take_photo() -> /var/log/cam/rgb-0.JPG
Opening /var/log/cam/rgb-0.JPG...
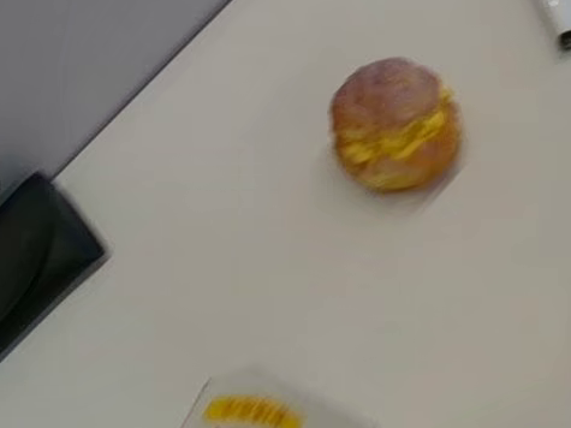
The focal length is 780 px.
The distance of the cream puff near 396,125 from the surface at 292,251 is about 10 centimetres.
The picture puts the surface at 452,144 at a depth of 46 centimetres.
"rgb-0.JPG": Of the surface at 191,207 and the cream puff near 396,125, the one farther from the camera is the surface at 191,207.
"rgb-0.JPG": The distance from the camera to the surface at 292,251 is 48 centimetres.
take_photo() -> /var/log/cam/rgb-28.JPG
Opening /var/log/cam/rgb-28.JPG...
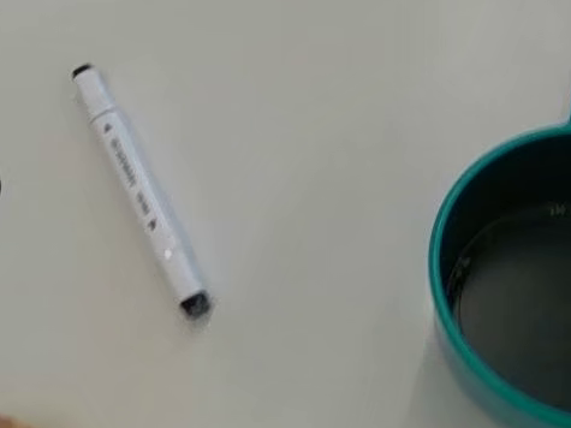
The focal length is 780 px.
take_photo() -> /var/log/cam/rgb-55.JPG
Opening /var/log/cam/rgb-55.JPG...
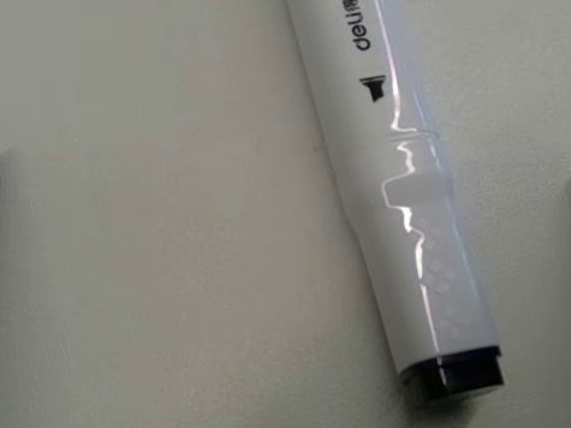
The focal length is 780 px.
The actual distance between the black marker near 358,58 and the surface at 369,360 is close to 5 centimetres.
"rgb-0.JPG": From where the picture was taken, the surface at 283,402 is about 22 centimetres away.
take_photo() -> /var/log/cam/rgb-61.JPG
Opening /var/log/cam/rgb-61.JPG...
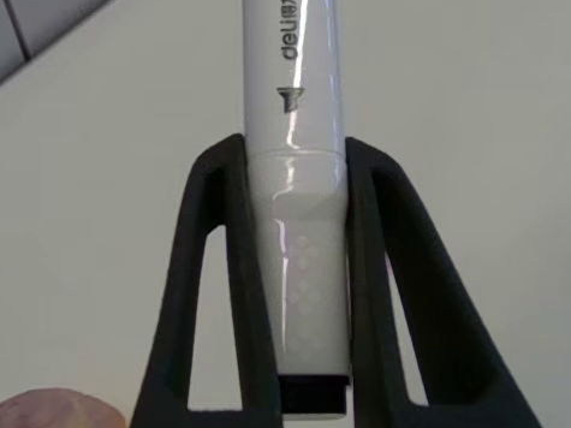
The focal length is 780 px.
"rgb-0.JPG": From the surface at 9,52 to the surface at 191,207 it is 15 centimetres.
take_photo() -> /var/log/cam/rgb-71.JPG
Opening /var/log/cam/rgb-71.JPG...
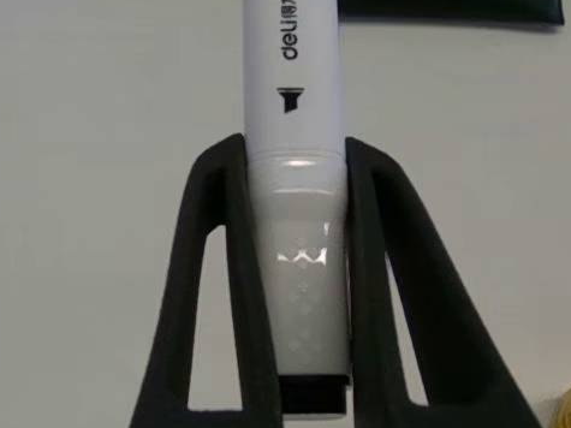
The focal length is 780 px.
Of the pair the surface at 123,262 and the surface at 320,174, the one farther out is the surface at 123,262.
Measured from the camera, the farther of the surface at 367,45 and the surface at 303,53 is the surface at 367,45.
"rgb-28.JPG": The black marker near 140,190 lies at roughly 37 centimetres from the camera.
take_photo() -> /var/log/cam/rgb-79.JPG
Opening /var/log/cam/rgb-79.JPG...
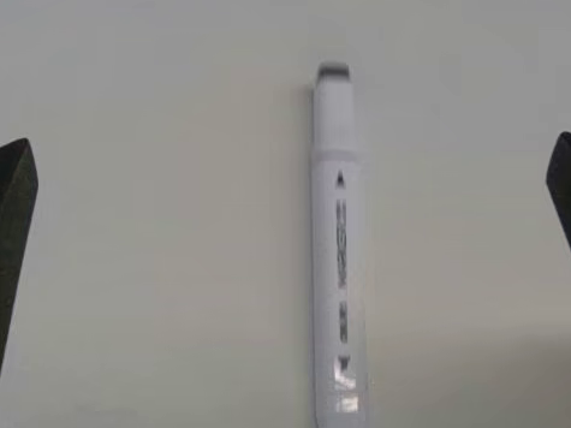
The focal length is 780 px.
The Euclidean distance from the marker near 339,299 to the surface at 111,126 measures 10 centimetres.
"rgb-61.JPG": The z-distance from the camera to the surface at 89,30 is 42 centimetres.
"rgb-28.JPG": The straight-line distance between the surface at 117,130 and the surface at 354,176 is 12 centimetres.
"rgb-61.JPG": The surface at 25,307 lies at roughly 34 centimetres from the camera.
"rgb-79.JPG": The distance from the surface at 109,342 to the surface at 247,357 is 5 centimetres.
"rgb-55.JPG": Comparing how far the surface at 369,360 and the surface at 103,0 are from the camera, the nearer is the surface at 369,360.
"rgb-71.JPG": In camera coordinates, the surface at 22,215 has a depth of 39 centimetres.
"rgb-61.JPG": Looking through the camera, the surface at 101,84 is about 41 centimetres away.
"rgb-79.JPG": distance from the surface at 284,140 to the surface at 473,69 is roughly 9 centimetres
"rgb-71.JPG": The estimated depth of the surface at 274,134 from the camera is 11 centimetres.
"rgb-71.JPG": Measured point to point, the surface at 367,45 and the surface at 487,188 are 11 centimetres apart.
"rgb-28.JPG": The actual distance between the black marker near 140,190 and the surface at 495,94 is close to 17 centimetres.
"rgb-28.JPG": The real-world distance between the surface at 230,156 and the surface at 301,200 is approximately 4 centimetres.
